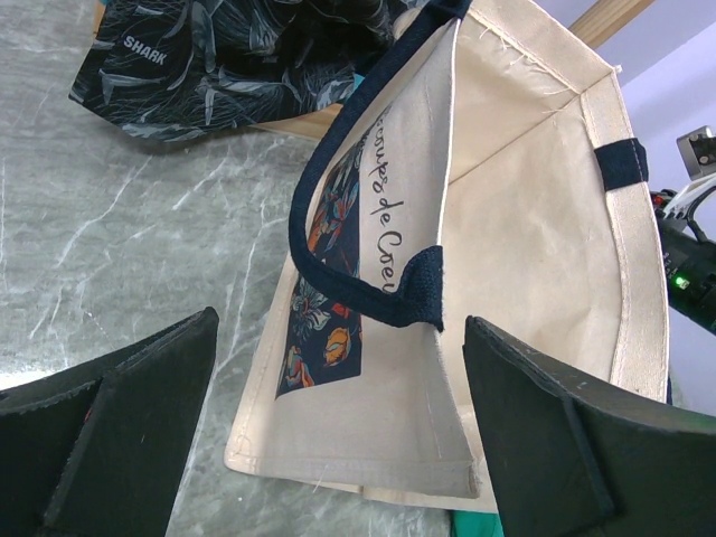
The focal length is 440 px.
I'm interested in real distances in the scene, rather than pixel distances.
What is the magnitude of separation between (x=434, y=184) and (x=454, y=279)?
23.6cm

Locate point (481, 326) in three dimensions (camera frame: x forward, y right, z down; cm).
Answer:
(13.0, 3.7, 1.6)

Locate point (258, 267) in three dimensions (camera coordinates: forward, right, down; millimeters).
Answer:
(416, -93, -3)

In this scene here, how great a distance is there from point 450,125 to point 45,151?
33.6 cm

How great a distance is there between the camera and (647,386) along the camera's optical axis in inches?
9.73

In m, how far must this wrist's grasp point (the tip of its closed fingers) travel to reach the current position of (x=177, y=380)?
0.054

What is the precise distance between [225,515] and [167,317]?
0.160 metres

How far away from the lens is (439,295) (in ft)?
0.571

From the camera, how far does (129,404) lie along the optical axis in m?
0.093

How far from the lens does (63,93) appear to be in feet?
1.251

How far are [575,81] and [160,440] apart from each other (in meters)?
0.382

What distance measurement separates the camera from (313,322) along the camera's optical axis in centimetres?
30.3

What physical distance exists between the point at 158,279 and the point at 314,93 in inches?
9.78

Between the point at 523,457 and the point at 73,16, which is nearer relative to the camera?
the point at 523,457

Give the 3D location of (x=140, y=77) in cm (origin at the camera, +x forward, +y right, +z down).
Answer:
(29.7, -14.8, -13.3)

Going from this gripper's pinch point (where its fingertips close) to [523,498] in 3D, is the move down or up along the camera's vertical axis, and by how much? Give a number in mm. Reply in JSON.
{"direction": "down", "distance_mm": 32}

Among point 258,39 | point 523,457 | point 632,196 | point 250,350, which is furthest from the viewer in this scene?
point 250,350

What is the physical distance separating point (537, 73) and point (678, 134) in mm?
616

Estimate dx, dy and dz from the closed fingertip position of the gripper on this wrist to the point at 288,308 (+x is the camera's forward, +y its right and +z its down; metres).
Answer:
(0.245, -0.056, 0.015)

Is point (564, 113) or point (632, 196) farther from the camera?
point (564, 113)

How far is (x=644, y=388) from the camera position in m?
0.247

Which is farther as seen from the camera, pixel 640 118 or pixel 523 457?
pixel 640 118

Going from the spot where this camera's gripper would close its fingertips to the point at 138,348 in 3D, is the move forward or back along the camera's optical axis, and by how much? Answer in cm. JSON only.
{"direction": "back", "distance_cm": 4.2}

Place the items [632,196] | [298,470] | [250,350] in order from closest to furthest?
[298,470] < [632,196] < [250,350]

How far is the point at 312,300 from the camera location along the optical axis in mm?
319

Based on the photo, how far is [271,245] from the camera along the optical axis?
43.2 centimetres

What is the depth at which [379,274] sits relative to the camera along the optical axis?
251 mm
